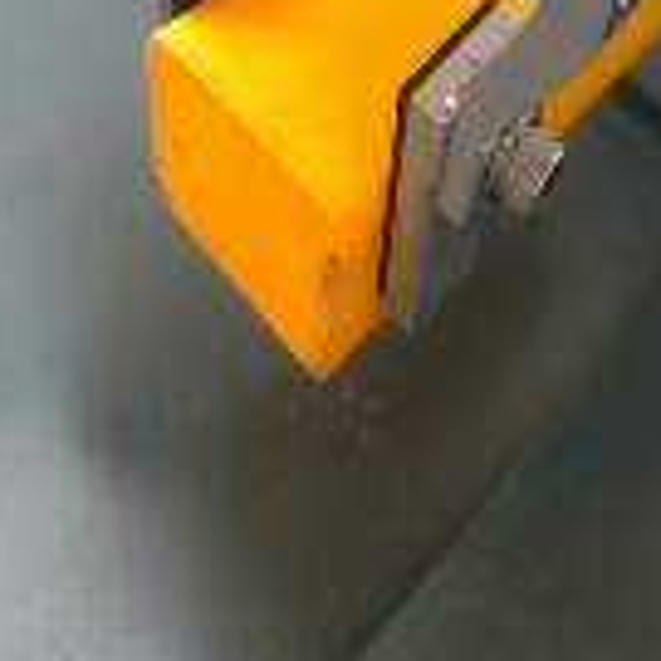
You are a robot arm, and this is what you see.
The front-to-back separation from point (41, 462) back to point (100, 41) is 6.5 centimetres.
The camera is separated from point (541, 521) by 16.9 centimetres.
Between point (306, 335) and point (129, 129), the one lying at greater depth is point (129, 129).
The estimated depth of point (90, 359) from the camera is 19.4 centimetres.
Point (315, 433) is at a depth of 19.3 centimetres.
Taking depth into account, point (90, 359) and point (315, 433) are 6.0 centimetres apart.
